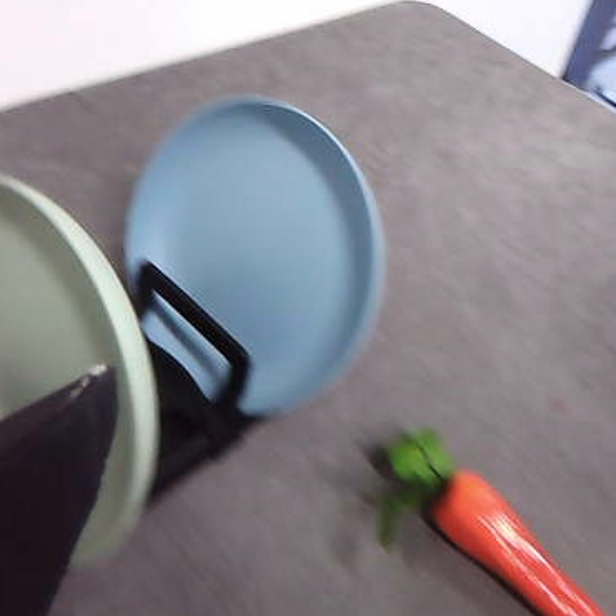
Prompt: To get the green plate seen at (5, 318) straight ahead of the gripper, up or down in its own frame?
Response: down

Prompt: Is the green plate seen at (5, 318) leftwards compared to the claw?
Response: yes

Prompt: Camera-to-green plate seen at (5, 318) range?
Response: 43 cm

